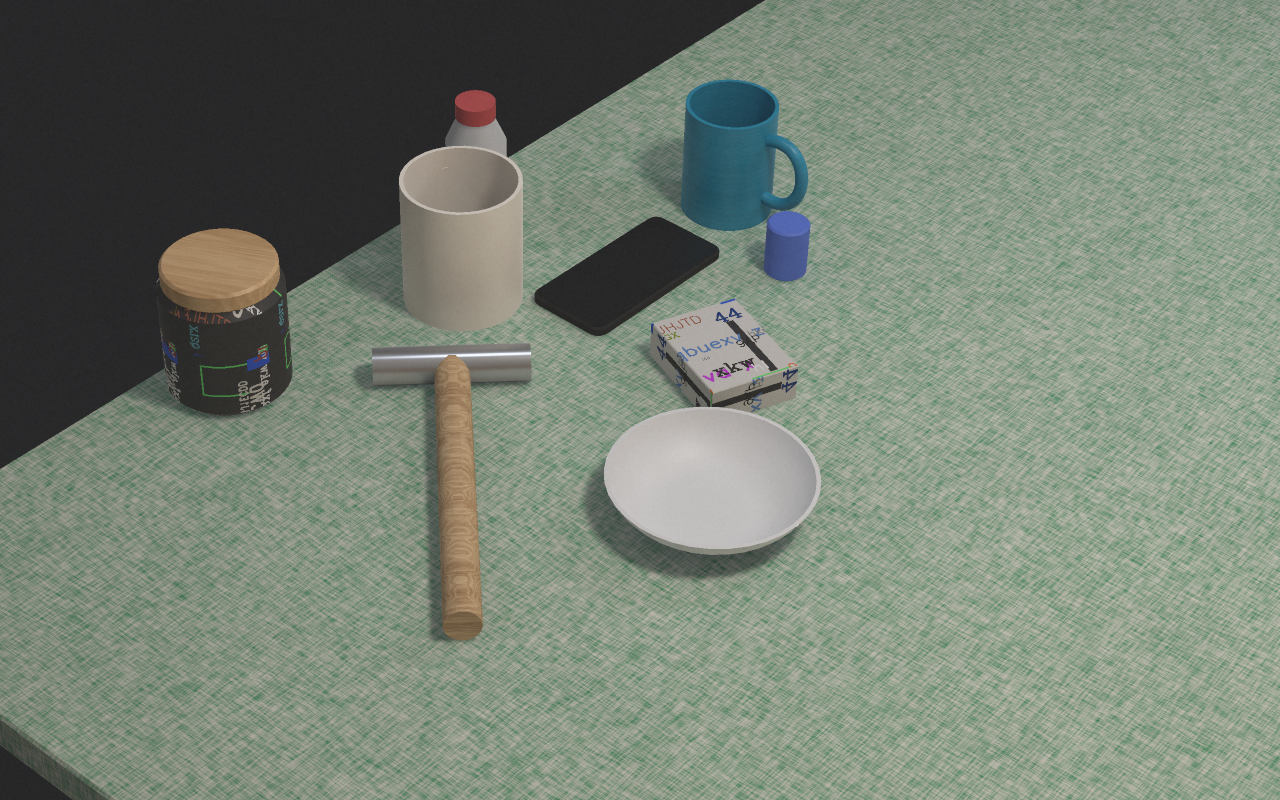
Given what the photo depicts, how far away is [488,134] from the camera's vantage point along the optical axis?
5.806 ft

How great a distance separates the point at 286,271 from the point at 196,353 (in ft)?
4.481

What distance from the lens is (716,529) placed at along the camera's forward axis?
5.152 feet

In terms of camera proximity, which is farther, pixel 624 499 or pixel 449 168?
pixel 449 168

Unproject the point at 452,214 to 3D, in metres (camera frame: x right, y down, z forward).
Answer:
(-0.130, -0.129, 1.670)

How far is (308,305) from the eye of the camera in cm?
175.2

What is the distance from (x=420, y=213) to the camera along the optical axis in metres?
1.680

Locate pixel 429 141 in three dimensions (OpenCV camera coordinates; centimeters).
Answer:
(-28.0, -34.4, 320.3)

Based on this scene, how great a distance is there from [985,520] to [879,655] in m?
0.151

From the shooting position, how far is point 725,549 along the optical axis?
1518 mm

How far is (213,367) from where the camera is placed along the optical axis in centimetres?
161.8

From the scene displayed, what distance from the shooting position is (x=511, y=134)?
3.222m

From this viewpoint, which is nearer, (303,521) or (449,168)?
(303,521)

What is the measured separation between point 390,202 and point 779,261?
1.383 metres

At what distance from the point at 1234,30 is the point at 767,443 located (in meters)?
0.742

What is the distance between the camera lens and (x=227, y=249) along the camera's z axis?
5.337ft

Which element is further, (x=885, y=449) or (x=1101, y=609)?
(x=885, y=449)
